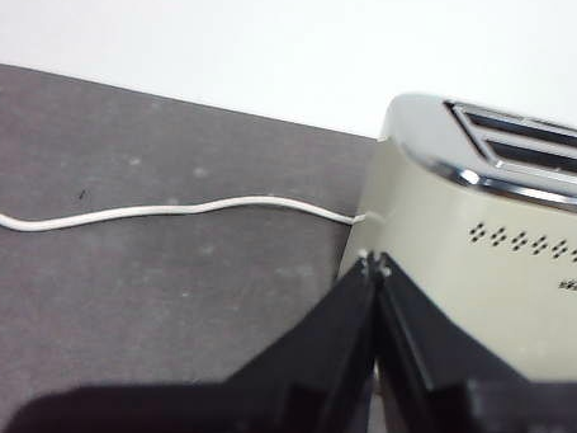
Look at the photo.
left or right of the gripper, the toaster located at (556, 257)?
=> I'd say right.
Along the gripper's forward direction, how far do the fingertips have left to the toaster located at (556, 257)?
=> About 0.188 m along the axis.
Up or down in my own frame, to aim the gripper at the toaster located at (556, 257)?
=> Move down.
